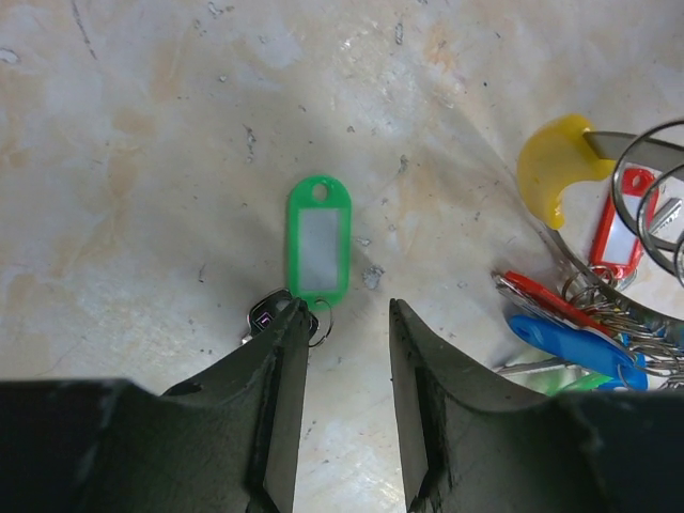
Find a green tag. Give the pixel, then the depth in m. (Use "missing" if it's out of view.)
x=317, y=253, 0.152 metres
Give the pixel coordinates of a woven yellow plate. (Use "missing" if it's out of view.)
missing
